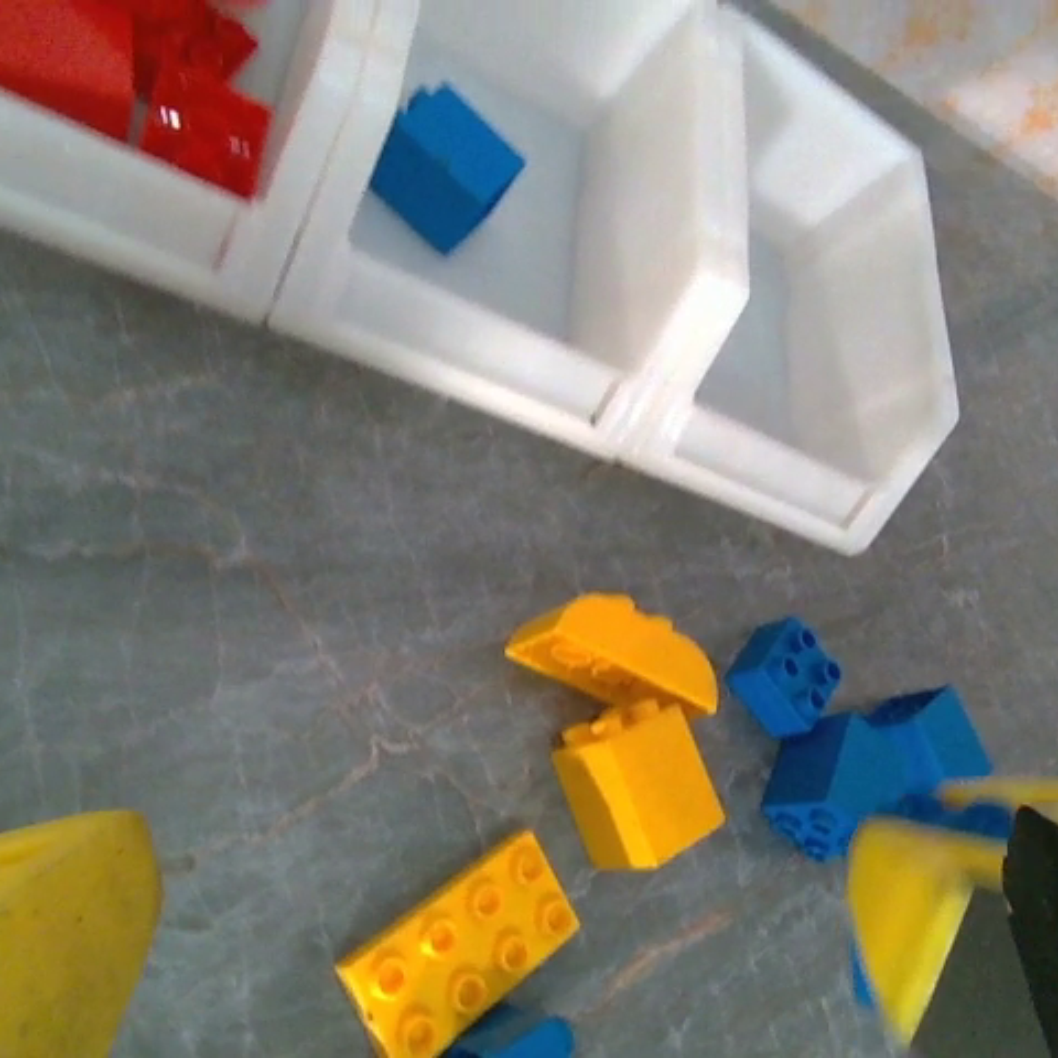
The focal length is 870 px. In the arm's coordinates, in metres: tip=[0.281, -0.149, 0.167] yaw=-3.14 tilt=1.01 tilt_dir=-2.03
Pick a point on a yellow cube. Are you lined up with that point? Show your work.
Yellow cube: at (631, 770)
Spot straight below the gripper: (213, 883)
Gap right in the picture ≈ 0.105 m
Gap up in the picture ≈ 0.032 m
Picture right, in the arm's axes = (cos(yaw), sin(yaw)) = (cos(-3.14), sin(-3.14)) = (-1.000, -0.002)
Picture up, in the arm's axes = (-sin(yaw), cos(yaw)) = (0.002, -1.000)
Move = gap right × picture right + gap up × picture up = 0.105 × (-1.000, -0.002) + 0.032 × (0.002, -1.000) = (-0.105, -0.032) m
New position = tip + move = (0.281, -0.149) + (-0.105, -0.032) = (0.176, -0.181) m
Length of the move = √((-0.105)² + (-0.032)²) = 0.110 m
Lined up (within 0.02 m)? 0.110 ≥ 0.02, so no
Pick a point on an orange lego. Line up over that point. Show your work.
Orange lego: at (426, 979)
Spot straight below the gripper: (213, 883)
Gap right in the picture ≈ 0.054 m
Gap up in the picture ≈ -0.022 m
Picture right, in the arm's axes = (cos(yaw), sin(yaw)) = (cos(-3.14), sin(-3.14)) = (-1.000, -0.002)
Picture up, in the arm's axes = (-sin(yaw), cos(yaw)) = (0.002, -1.000)
Move = gap right × picture right + gap up × picture up = 0.054 × (-1.000, -0.002) + (-0.022) × (0.002, -1.000) = (-0.054, 0.022) m
New position = tip + move = (0.281, -0.149) + (-0.054, 0.022) = (0.227, -0.127) m
Length of the move = √((-0.054)² + 0.022²) = 0.058 m
Already lined up (within 0.02 m)? 0.058 ≥ 0.02, so no
